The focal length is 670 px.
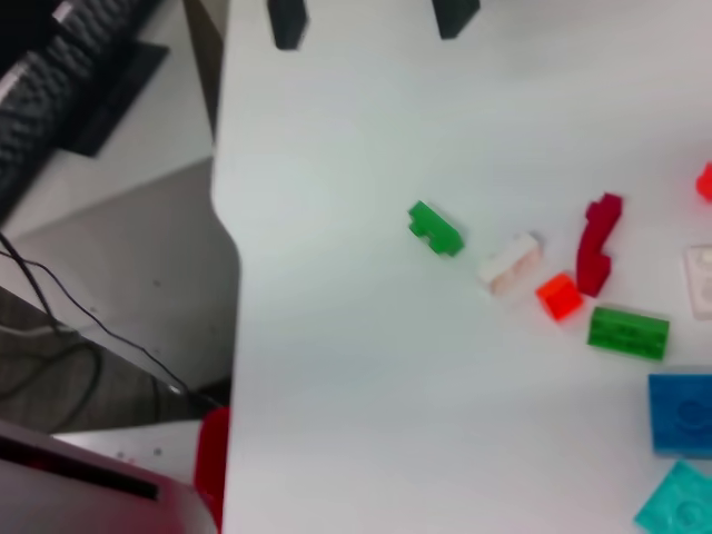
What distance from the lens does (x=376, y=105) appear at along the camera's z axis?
1.339 feet

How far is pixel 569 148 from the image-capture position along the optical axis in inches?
13.94

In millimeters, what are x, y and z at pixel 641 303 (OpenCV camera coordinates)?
(126, 14, 307)

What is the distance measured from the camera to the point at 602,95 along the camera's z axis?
362 mm

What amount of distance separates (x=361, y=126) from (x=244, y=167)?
0.077m

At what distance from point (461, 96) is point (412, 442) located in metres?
0.201

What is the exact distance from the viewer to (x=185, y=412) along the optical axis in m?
1.227

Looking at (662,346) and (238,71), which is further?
(238,71)

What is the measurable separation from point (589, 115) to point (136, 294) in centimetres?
67.8

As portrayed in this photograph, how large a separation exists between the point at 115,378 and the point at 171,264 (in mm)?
584

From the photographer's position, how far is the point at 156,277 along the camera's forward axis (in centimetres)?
85.7

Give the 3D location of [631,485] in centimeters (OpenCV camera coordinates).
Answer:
(10.8, 8.6, 27.5)

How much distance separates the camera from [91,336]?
0.956m

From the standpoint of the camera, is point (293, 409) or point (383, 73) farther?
point (383, 73)

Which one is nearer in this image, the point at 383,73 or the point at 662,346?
the point at 662,346

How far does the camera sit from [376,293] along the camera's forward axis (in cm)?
35.0

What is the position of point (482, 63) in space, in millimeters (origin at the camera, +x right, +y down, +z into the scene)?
(70, -122, 397)

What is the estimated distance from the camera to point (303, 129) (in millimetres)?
417

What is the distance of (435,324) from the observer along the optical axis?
0.332 metres

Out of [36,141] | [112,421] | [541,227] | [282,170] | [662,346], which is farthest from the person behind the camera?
[112,421]

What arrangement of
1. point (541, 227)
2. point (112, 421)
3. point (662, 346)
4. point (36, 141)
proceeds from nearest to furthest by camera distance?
point (662, 346) → point (541, 227) → point (36, 141) → point (112, 421)

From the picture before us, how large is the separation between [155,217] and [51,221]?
4.19 inches

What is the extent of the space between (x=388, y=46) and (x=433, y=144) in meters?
0.086
